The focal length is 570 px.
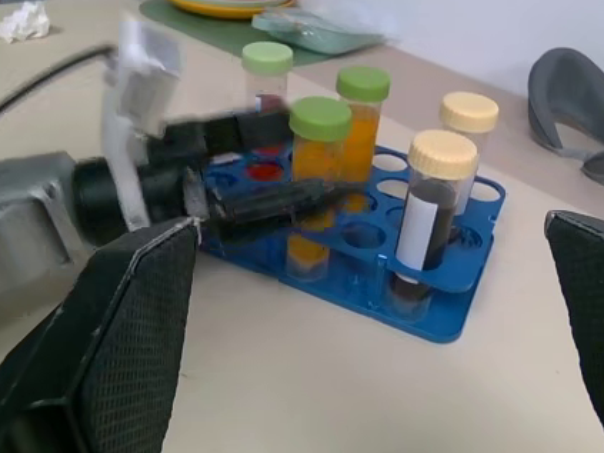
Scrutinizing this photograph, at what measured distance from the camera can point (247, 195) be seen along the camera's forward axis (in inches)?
11.58

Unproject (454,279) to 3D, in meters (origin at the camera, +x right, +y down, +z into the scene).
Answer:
(0.085, 0.029, 0.312)

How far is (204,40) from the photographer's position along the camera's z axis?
2.385 feet

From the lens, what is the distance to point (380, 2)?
0.756m

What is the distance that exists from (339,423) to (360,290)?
0.085 meters

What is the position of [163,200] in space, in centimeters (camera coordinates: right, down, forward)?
(-6.6, -1.2, 27.3)

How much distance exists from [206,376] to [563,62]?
1.572ft

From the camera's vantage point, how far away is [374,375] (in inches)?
12.29

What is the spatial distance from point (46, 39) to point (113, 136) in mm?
530

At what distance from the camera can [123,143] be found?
25.4 centimetres

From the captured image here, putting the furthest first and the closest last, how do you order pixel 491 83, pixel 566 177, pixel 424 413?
pixel 491 83 > pixel 566 177 > pixel 424 413

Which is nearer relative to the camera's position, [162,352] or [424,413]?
[162,352]

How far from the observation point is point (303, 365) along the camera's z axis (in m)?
0.314

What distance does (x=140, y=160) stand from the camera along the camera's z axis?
0.268 meters

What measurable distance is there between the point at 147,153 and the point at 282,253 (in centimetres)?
12.0

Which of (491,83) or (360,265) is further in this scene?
(491,83)

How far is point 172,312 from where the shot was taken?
0.284 feet

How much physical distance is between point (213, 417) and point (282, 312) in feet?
0.271

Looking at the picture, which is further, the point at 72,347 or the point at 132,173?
the point at 132,173

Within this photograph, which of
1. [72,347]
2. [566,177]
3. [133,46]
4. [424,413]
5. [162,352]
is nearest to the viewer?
[72,347]

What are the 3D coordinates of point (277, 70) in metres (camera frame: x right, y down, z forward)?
(-0.016, -0.101, 0.365)

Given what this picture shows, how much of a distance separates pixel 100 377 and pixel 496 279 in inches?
14.10

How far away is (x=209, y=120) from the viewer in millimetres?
307
